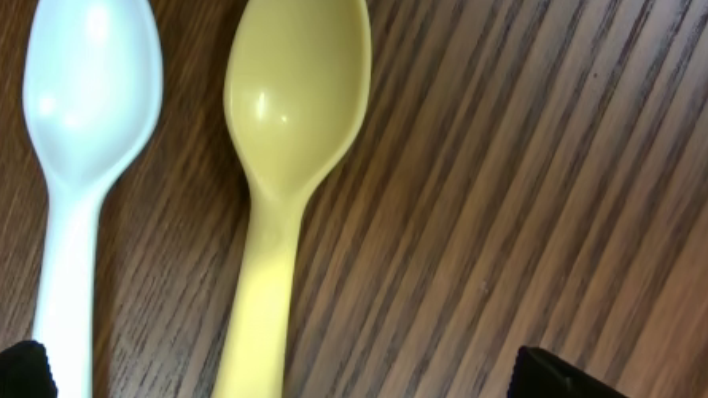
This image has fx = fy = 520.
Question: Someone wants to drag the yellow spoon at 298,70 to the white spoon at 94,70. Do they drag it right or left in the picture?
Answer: Left.

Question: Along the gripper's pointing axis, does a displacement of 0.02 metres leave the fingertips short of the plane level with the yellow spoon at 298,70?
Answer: Yes.

